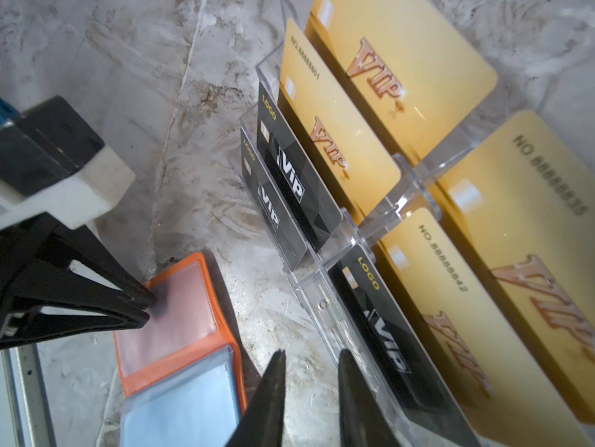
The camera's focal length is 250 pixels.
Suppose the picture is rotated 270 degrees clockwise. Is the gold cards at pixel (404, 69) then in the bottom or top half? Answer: Top.
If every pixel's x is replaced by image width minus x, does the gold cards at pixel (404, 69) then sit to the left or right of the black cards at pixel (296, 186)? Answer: Left.
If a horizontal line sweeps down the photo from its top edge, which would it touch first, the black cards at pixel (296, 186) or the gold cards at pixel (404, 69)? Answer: The gold cards.
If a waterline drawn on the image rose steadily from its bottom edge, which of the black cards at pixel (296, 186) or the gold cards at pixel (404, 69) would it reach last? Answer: The gold cards.
